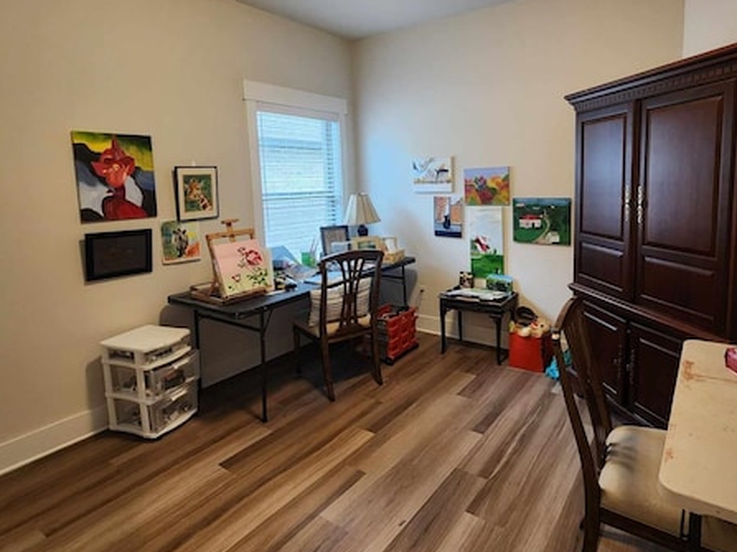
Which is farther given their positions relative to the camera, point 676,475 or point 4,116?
point 4,116

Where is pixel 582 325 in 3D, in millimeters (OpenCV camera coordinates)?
(809, 182, 1560)

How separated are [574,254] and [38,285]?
3.07 m

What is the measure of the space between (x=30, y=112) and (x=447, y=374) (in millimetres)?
2905

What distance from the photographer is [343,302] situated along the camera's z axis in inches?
119

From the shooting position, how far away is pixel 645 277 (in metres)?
2.09

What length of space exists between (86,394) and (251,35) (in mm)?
2592

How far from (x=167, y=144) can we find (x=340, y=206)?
5.31ft

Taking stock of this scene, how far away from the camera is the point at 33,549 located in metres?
2.03

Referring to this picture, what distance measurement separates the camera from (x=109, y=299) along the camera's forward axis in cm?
278

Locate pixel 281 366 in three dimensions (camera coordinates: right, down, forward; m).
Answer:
(-0.65, 0.68, 3.59)

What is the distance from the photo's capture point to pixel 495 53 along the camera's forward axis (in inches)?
122

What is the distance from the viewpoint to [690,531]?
108 centimetres

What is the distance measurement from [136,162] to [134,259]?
23.1 inches

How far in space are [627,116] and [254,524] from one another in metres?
2.61

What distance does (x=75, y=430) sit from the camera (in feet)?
9.02

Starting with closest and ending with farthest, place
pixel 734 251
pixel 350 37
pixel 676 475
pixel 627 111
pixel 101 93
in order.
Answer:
pixel 676 475
pixel 734 251
pixel 627 111
pixel 101 93
pixel 350 37

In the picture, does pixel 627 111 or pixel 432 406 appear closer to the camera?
pixel 627 111

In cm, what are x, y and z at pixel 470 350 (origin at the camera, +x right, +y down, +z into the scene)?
(87, 60, 361)

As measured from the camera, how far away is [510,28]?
299 cm

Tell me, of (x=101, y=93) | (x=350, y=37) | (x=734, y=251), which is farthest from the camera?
(x=350, y=37)

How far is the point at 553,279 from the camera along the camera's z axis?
10.4ft

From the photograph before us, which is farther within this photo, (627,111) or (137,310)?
(137,310)
